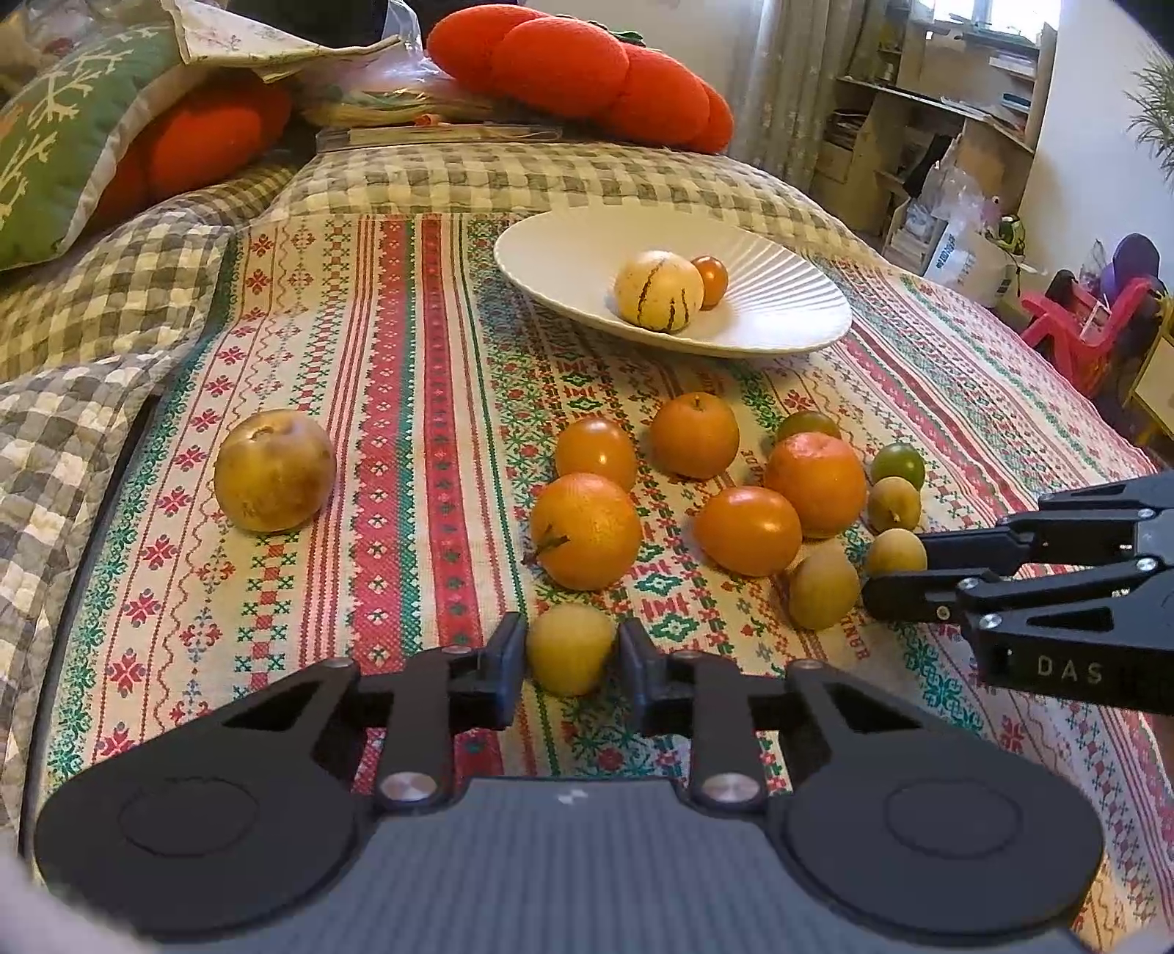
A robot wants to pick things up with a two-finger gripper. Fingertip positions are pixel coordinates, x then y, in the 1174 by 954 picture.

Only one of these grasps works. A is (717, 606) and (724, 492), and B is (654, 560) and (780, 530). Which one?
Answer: A

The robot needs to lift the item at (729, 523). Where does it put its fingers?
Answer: [[710, 614], [719, 485]]

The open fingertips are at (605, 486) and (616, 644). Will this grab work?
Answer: Yes

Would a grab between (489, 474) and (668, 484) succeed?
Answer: No

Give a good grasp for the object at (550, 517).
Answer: [[498, 543], [663, 567]]

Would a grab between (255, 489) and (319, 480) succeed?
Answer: No

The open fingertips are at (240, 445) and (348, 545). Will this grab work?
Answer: Yes

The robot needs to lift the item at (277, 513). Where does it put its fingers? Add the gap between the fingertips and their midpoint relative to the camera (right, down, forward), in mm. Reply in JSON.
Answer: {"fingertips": [[204, 528], [362, 459]], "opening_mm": 72, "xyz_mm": [-113, -4, 193]}

